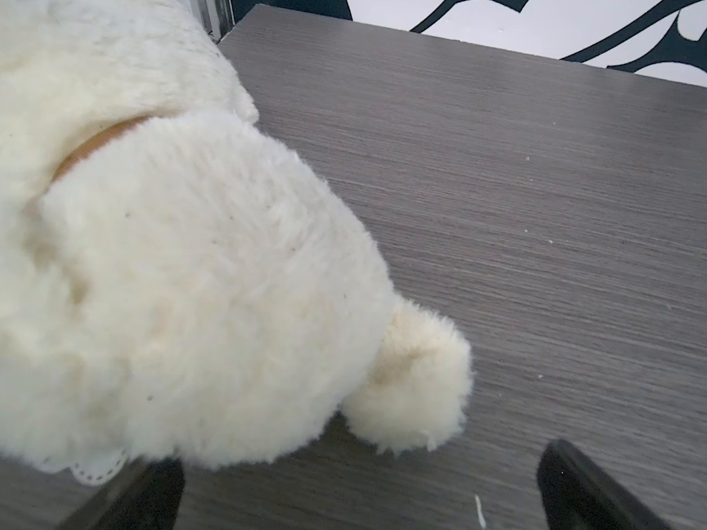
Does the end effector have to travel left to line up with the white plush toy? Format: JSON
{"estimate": true}

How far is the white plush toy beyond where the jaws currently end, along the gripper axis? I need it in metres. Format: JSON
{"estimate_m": 0.010}

